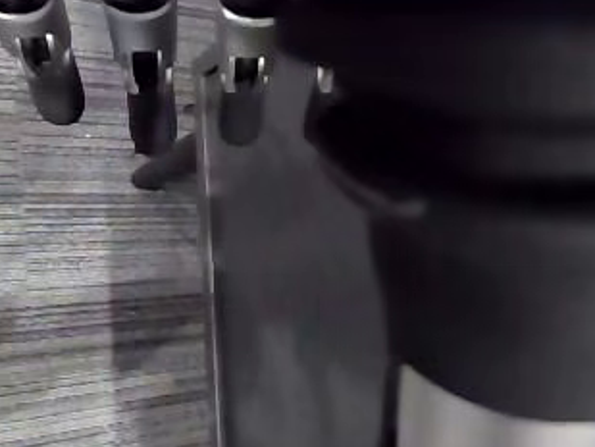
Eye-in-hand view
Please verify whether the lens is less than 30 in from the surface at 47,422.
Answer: Yes
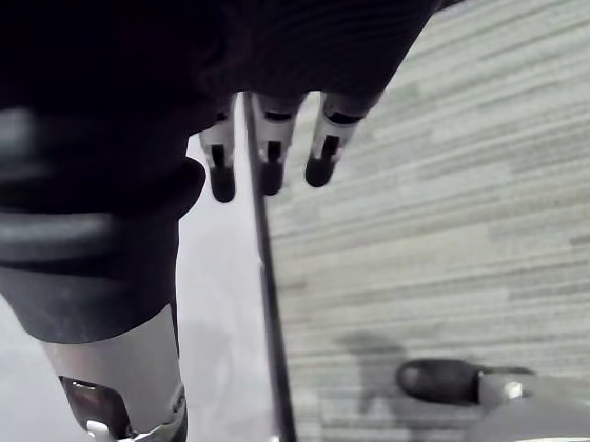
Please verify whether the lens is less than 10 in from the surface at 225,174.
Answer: Yes
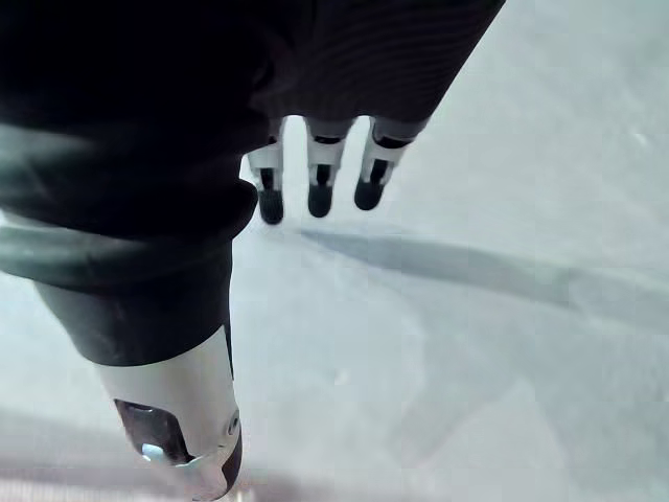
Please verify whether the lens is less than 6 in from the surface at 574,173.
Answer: No
